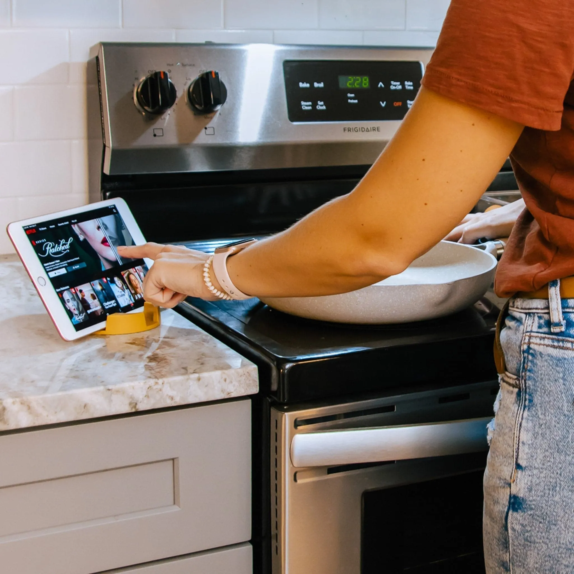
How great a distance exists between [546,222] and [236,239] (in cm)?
81

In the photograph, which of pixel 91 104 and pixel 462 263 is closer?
pixel 462 263

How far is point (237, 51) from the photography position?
4.35 ft

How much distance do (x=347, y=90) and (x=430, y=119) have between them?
864mm

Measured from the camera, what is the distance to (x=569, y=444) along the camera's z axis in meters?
0.67

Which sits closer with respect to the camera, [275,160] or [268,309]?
[268,309]

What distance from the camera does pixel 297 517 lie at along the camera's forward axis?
861 mm

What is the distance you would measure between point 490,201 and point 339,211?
0.88 m

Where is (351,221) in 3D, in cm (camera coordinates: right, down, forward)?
(6, -6, 65)

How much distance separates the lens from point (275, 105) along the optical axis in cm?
135

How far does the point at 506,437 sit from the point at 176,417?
0.34 meters

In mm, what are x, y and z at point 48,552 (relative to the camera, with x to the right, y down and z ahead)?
(-253, 281, 793)

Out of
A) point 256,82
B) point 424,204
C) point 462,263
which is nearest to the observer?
point 424,204

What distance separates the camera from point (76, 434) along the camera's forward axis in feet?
2.55

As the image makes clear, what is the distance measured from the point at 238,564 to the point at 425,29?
1.23 m

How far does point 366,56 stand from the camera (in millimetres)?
1433

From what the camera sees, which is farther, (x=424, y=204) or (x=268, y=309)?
(x=268, y=309)

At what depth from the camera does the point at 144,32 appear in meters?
1.41

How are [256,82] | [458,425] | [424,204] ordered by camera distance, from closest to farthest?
[424,204], [458,425], [256,82]

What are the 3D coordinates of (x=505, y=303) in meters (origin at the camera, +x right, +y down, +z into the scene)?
(0.22, 0.02, 0.76)

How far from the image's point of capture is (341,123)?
1402 millimetres

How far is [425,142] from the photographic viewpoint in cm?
59

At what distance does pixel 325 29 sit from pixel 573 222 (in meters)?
1.04
